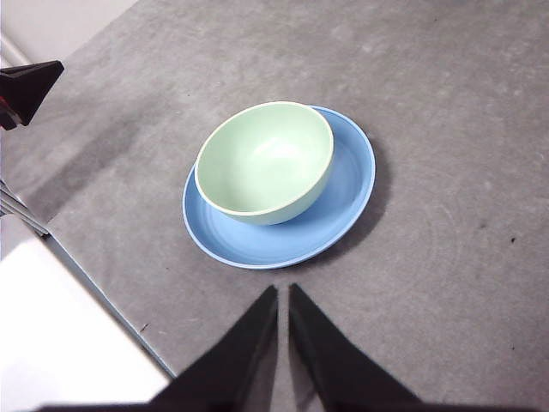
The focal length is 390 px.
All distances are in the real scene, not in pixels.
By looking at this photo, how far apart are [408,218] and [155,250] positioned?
10.10 inches

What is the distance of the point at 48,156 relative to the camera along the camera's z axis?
0.55m

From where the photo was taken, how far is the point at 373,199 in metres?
0.37

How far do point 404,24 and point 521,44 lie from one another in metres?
0.14

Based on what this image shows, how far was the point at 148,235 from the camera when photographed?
422 millimetres

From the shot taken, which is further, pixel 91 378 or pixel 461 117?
pixel 461 117

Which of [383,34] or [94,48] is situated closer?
[383,34]

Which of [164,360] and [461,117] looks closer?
[164,360]

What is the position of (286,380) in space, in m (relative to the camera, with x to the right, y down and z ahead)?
(0.004, 0.136, 0.300)

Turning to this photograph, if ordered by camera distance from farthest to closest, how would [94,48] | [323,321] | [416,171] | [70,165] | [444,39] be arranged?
[94,48]
[70,165]
[444,39]
[416,171]
[323,321]

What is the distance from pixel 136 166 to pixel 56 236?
4.84 inches

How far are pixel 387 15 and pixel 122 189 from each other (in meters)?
0.41

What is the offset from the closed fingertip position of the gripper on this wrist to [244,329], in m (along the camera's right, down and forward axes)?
(-0.010, 0.000, -0.031)

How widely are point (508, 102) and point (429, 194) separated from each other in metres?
0.13

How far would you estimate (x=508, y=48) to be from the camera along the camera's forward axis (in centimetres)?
42.2

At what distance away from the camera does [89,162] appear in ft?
1.71

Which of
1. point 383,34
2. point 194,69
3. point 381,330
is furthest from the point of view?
point 194,69

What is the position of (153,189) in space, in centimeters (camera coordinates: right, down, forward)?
(-15.1, -1.9, 45.9)

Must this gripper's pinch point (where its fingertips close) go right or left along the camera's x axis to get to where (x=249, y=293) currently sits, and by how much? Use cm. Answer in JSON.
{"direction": "left", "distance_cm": 3.0}

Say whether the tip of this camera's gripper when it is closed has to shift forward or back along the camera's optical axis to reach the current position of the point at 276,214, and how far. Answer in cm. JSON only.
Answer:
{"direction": "forward", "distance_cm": 20.6}

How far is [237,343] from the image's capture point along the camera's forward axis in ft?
0.28

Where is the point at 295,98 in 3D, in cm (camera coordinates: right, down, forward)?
(1.7, -13.2, 47.7)

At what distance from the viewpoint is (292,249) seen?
355 mm

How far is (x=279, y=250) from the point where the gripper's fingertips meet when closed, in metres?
0.24

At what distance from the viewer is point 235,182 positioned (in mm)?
402

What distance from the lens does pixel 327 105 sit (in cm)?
45.5

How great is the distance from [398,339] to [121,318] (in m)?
0.26
